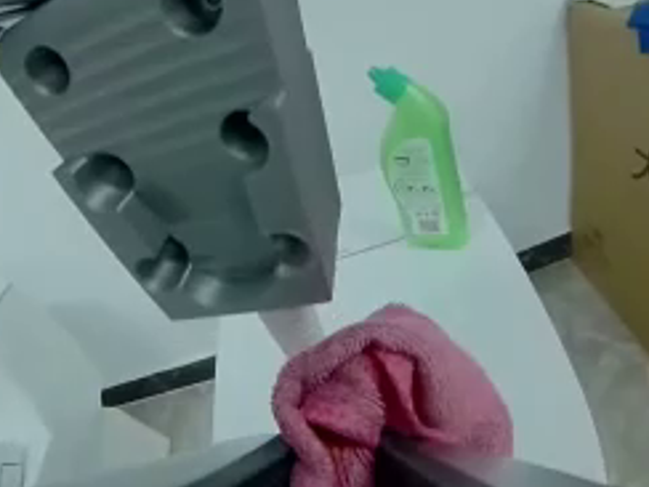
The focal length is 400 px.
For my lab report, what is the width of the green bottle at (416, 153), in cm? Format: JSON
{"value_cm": 8.0}
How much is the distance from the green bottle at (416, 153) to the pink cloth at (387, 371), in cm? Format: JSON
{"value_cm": 34.0}
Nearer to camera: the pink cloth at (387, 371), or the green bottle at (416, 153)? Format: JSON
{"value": "pink cloth"}
